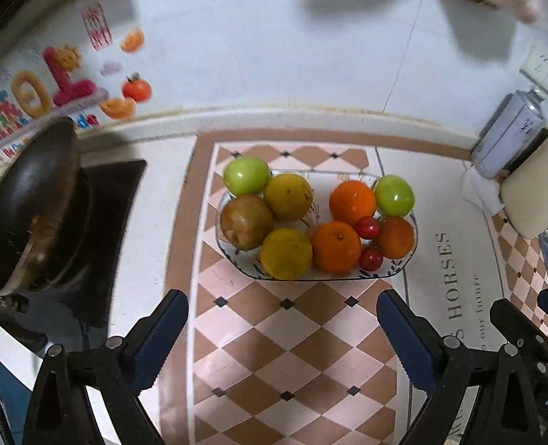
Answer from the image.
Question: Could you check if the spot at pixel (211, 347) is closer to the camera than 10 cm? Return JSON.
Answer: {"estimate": false}

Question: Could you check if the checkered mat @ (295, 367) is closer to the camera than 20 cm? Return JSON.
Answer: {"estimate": false}

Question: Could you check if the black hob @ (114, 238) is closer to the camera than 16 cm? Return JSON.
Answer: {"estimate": false}

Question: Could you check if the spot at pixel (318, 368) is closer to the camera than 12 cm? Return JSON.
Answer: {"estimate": false}

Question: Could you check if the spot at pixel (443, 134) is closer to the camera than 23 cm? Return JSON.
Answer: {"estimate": false}

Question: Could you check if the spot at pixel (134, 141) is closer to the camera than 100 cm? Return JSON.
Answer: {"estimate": true}

